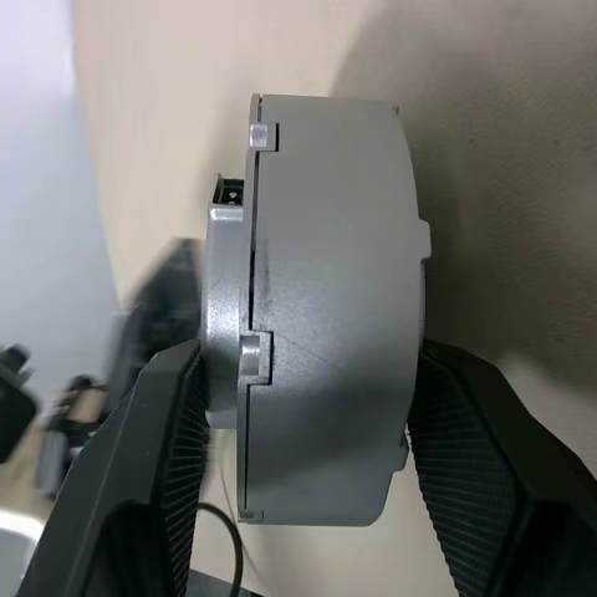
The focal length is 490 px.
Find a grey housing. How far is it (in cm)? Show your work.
Pixel: (316, 254)
Endpoints: (203, 304), (420, 318)
Size in the image = √((420 − 203)² + (318 − 304)²) = 217 px
Physical size ≈ 3.7 cm
Depth = focal length × physical size ÷ size in the image = 490 × 3.7 ÷ 217 = 8.4 cm
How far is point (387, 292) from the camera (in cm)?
7.6
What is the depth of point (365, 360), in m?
0.08
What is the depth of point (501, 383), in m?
0.07
